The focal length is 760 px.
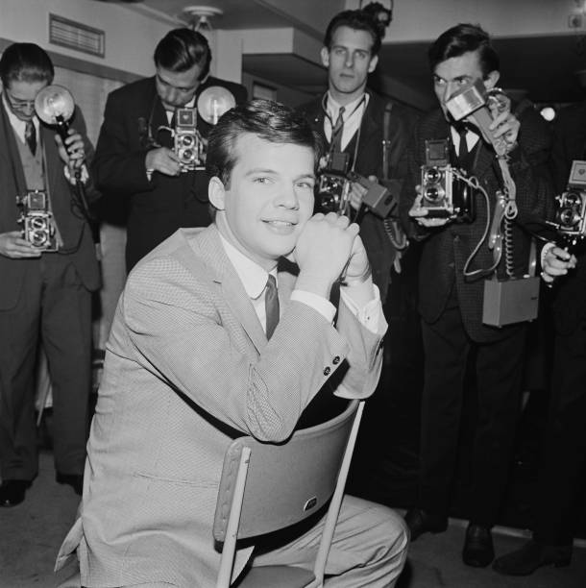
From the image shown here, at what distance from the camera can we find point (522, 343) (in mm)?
2814

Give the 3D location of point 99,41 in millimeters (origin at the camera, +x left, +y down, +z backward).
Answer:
(1214, -1582, -4738)

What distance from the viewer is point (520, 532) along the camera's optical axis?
9.87 ft

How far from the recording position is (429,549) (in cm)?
288

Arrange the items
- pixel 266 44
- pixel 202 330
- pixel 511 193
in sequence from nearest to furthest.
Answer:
pixel 202 330, pixel 511 193, pixel 266 44

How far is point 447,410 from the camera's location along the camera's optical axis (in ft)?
9.59

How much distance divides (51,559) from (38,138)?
1.72m

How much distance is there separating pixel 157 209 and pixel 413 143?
1.21 meters

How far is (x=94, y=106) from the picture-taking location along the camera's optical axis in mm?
4773

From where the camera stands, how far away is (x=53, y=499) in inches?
126

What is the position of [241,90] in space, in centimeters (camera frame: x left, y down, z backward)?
(24, -95, -354)

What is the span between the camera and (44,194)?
3.14 m

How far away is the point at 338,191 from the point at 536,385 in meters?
1.42

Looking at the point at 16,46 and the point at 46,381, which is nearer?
the point at 16,46

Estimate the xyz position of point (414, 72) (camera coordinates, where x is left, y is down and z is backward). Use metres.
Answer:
(-1.42, -2.58, -8.81)

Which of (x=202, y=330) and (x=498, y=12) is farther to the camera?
(x=498, y=12)

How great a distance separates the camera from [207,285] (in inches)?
62.3

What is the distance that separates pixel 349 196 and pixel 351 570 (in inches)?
67.4

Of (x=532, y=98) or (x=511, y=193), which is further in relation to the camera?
(x=532, y=98)

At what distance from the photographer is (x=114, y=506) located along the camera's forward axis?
150 centimetres

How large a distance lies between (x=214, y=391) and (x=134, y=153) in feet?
7.09

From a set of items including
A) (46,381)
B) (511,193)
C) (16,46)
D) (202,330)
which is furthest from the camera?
(46,381)

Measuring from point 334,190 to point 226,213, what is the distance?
1.45 metres
